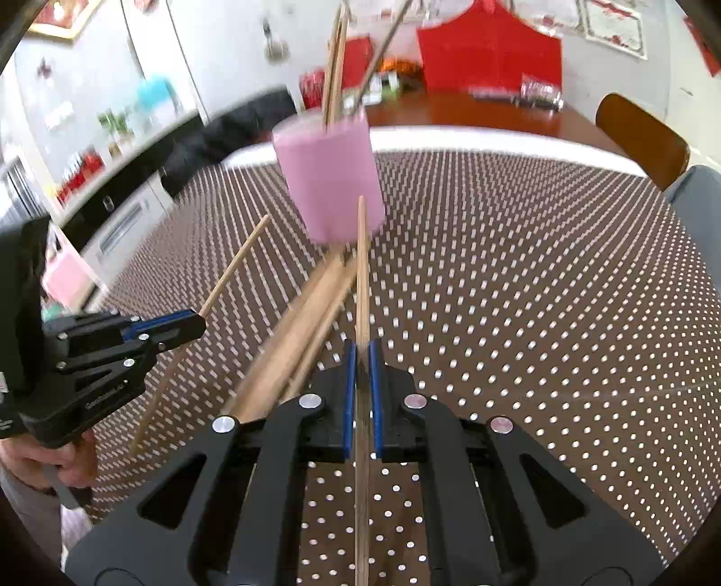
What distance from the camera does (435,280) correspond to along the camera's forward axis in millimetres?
211

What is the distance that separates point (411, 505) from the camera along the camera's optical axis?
11.2cm

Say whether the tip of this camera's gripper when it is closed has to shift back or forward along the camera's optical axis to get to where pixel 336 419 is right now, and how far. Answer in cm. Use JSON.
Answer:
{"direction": "back", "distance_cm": 5.6}

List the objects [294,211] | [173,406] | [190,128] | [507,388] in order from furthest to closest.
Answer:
1. [190,128]
2. [294,211]
3. [173,406]
4. [507,388]

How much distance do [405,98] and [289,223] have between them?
0.554m

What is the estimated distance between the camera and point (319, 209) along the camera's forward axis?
0.781 ft

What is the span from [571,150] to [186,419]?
1.906ft

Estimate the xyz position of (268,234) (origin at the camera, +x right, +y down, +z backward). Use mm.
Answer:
(-105, -49, -300)

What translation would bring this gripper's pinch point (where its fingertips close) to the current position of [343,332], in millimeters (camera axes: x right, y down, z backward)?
(-14, 3, -68)

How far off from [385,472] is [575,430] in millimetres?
119

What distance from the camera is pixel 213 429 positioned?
0.196ft

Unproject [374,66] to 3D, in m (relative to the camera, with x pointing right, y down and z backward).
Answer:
(0.011, -0.177, -0.184)

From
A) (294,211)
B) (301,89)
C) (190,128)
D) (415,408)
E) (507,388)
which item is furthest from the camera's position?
(190,128)

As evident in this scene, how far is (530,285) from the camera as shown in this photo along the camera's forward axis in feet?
0.613

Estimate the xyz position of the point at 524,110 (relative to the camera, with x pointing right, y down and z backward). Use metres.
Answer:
(0.370, -0.381, -0.467)

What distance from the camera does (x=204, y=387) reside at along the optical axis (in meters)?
0.186

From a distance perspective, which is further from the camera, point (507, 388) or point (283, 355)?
point (283, 355)

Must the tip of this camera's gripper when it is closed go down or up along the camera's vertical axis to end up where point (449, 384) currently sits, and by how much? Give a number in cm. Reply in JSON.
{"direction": "down", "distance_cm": 3.0}

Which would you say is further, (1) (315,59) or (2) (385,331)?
(1) (315,59)

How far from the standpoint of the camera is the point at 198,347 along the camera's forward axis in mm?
215

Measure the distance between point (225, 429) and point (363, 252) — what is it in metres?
0.126

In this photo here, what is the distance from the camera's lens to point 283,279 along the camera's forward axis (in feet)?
0.810

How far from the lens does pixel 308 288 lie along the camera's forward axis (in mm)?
231

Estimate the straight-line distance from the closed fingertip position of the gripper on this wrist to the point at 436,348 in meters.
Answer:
0.067

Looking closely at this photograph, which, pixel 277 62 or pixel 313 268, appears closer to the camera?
pixel 313 268

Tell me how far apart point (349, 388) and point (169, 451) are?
7.60 inches

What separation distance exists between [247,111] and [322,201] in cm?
65.9
